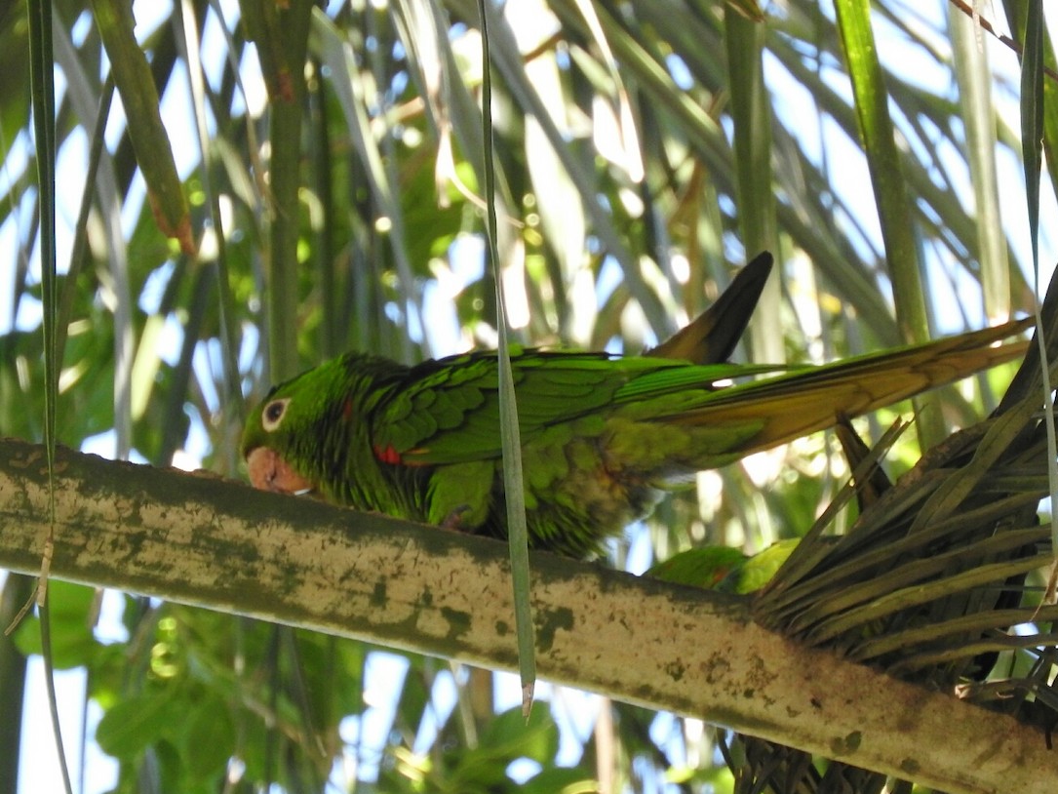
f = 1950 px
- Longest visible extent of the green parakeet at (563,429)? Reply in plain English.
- Measured along its longest side, the green parakeet at (563,429) is about 30.0 cm.
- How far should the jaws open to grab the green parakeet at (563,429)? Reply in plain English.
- To grasp the green parakeet at (563,429), the gripper must open about 7.7 cm.
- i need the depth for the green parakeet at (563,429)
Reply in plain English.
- By my estimate, the green parakeet at (563,429) is 75.0 cm from the camera.
